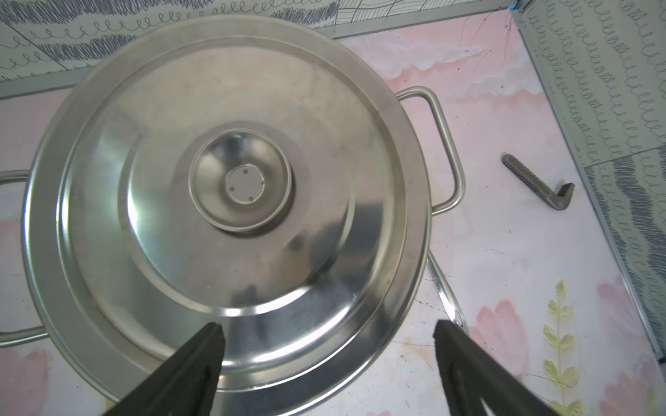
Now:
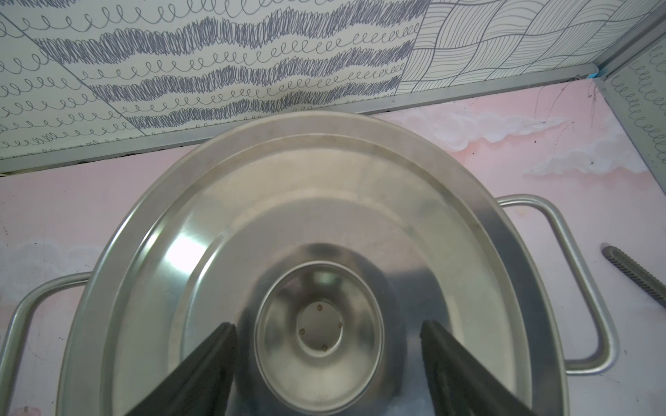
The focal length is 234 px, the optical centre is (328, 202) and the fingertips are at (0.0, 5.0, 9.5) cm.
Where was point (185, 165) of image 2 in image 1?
[110, 65]
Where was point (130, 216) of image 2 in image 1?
[63, 113]
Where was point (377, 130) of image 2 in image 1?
[294, 33]
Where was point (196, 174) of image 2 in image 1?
[123, 74]
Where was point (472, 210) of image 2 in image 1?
[369, 95]
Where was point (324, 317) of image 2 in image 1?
[249, 179]
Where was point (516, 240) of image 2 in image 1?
[402, 115]
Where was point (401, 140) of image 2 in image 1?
[315, 43]
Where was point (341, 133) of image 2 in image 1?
[261, 35]
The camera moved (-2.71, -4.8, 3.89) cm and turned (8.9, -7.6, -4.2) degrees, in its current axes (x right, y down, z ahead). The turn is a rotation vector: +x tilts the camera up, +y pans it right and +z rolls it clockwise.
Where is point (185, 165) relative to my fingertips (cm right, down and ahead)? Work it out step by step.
Match in image 1: (110, 65)
Lens distortion: small, but non-square pixels can throw off triangulation
Depth ≈ 15.0 cm
Right of the camera ≈ -9.2 cm
Down from the camera ≈ -2.2 cm
From the fingertips = (right, down, depth) - fingertips = (-9.2, -2.2, 15.0) - (0.0, 5.0, 9.5) = (-9.2, -7.2, 5.5) cm
Between the fingers? no
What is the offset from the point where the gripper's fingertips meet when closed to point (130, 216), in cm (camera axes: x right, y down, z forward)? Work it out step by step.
Match in image 1: (63, 113)
Lens distortion: small, but non-square pixels can throw off triangulation
Depth ≈ 13.8 cm
Right of the camera = (x - centre x) * depth / focal length = (130 - 328) * 13.8 / 234 = -11.7 cm
Down from the camera = (y - centre y) * depth / focal length = (216 - 202) * 13.8 / 234 = 0.8 cm
From the fingertips = (right, down, depth) - fingertips = (-11.7, 0.8, 13.8) - (0.0, 5.0, 9.5) = (-11.7, -4.2, 4.3) cm
Between the fingers? no
